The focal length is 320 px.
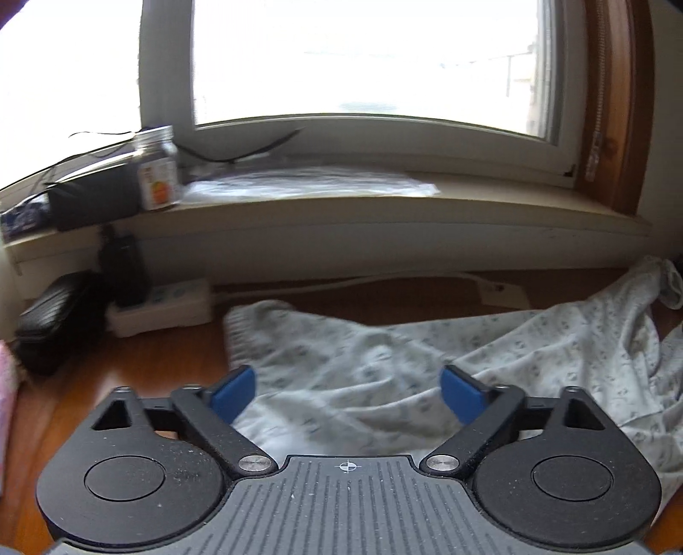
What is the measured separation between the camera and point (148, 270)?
0.301 metres

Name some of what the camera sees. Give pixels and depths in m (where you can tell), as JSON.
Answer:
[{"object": "white power strip", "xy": [166, 305], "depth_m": 0.276}, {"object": "windowsill", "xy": [342, 205], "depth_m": 0.291}, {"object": "dark box", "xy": [91, 200], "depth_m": 0.236}, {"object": "pale grey patterned garment", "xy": [384, 363], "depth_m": 0.240}, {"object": "black case", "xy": [55, 320]}, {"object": "jar", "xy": [157, 170], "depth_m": 0.251}]

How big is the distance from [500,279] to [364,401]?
267mm

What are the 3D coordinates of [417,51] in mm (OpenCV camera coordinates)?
(90, -330, 349)

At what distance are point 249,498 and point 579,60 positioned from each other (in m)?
0.635

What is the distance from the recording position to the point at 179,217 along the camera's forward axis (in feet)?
0.881

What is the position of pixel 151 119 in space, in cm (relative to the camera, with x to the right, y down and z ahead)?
(-26.3, -22.6, 32.1)

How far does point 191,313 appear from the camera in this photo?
11.26 inches

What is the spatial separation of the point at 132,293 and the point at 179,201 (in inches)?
4.03

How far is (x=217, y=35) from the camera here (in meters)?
0.292

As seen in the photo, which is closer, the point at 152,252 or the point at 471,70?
the point at 152,252

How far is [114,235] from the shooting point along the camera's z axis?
252 millimetres

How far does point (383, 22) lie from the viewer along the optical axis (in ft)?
1.055

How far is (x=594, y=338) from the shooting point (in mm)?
269

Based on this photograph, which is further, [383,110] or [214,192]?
[383,110]

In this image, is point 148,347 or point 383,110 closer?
point 148,347

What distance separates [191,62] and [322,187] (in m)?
0.251

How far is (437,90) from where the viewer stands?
38.1cm
